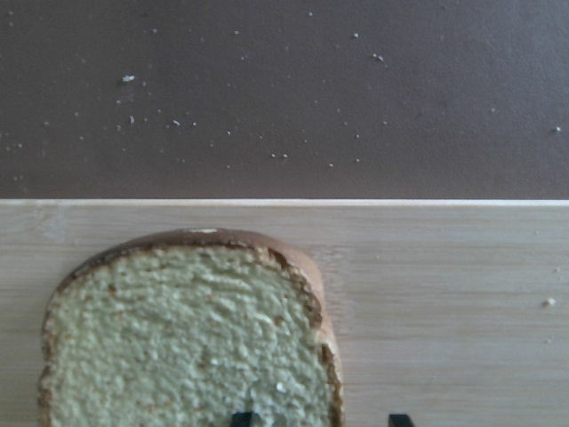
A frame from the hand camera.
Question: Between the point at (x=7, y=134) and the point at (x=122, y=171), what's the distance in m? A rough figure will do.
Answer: 0.05 metres

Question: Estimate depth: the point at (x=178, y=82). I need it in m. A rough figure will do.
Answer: 0.17 metres

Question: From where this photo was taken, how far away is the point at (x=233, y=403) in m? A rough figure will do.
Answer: 0.14 metres

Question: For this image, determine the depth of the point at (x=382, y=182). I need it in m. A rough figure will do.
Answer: 0.18 metres

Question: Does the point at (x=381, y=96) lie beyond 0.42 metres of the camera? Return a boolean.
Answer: false

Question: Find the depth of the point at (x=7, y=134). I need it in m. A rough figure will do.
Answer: 0.18 metres

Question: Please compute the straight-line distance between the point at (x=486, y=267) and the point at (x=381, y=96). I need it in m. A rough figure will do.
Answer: 0.08 metres

